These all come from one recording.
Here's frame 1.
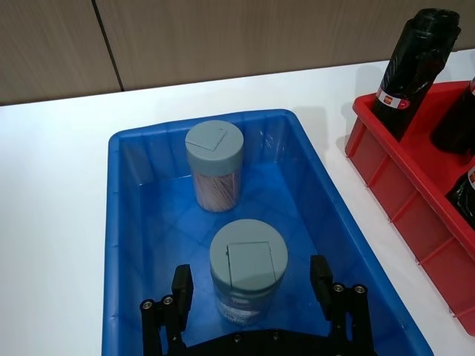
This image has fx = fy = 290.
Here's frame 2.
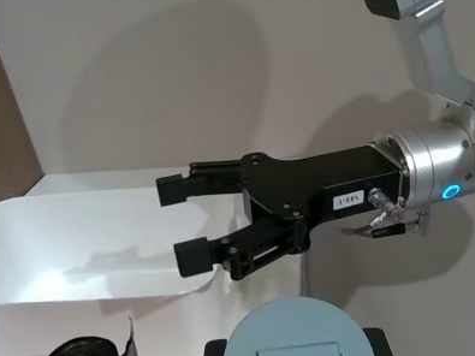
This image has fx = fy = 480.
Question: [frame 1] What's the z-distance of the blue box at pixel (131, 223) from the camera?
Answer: Roughly 9.3 inches from the viewpoint.

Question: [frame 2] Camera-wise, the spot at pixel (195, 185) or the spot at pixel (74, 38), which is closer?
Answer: That would be the spot at pixel (195, 185).

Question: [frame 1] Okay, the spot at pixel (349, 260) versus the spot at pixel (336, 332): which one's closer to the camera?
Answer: Going with the spot at pixel (336, 332).

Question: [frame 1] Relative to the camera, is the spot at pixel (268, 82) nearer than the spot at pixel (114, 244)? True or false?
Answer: False

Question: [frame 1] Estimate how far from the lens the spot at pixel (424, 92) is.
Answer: I'd say 10.3 inches.

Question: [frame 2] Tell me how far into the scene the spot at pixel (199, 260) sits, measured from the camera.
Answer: Its depth is about 9.9 inches.

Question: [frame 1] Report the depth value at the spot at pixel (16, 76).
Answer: Looks like 14.4 inches.

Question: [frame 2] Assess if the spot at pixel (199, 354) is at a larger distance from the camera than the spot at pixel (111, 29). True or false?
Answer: False

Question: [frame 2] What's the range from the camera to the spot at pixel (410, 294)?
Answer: Approximately 36.7 inches.

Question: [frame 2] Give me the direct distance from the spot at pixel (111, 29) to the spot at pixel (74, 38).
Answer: My estimate is 2.5 inches.

